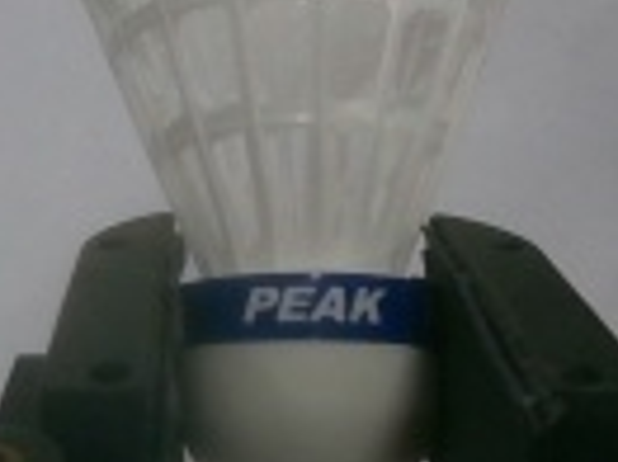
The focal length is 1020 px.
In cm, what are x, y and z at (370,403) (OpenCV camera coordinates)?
(0.5, 1.5, 9.1)

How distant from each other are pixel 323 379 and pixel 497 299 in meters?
0.02

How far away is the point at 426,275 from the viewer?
0.323 ft

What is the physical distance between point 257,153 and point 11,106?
19.1 cm

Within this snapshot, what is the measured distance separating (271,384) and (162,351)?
0.01 metres

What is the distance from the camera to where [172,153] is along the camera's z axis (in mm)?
93

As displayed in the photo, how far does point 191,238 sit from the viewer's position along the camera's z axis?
0.10 metres

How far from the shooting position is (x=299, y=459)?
90 millimetres

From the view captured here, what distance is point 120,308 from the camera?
0.09 meters

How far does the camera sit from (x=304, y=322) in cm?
9.0

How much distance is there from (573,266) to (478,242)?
0.828ft

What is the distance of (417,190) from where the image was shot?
9.5 centimetres

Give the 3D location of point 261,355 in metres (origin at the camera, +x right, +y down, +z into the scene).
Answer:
(-0.004, 0.011, 0.089)

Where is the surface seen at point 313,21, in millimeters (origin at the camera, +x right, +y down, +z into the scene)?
(0, -18, 87)

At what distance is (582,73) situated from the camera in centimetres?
37.5

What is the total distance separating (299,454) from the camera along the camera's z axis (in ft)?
0.30

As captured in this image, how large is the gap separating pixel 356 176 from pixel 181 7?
2.1 cm
